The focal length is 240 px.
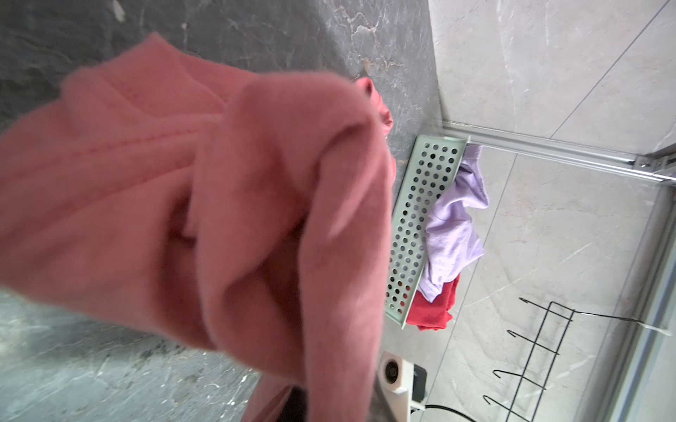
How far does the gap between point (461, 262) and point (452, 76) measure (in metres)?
0.33

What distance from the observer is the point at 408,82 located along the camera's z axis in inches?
12.48

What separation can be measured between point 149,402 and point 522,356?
70.7cm

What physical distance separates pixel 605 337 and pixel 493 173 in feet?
1.26

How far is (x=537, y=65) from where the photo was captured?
14.46 inches

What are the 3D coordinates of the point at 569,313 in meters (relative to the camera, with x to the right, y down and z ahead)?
(0.506, 0.231, 0.516)

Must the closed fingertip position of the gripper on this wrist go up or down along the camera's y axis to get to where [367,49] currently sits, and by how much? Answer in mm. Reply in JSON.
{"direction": "up", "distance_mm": 178}

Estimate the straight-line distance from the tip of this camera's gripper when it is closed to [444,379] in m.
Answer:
0.70

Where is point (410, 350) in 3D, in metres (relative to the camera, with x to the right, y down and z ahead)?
(0.200, 0.389, 0.656)

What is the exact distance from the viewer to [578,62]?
0.34m

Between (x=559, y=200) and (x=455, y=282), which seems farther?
(x=559, y=200)

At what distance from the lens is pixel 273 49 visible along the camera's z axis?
5.31 inches

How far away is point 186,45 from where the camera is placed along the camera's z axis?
10.0 cm

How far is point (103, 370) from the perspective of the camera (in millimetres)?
112

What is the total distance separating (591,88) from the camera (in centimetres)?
37.0

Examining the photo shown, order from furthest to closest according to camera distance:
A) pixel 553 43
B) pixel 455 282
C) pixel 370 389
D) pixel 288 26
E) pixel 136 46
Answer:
pixel 455 282
pixel 553 43
pixel 288 26
pixel 136 46
pixel 370 389

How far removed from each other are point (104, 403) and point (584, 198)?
2.600 feet

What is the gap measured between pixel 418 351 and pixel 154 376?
0.67m

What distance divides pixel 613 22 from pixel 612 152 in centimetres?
35.8

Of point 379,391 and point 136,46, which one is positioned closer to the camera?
point 379,391

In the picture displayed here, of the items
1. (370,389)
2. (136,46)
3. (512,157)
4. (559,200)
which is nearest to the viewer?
(370,389)

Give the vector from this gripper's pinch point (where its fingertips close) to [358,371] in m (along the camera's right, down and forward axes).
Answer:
(0.006, -0.011, -0.035)

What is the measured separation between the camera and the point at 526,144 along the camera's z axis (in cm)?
57.2

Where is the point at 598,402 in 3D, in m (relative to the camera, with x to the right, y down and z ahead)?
(0.530, 0.385, 0.481)

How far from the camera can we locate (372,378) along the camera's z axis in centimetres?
6.2

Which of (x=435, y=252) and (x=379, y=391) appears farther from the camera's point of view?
(x=435, y=252)

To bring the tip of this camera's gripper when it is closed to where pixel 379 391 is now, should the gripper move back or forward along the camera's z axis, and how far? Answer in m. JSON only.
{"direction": "back", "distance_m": 0.032}
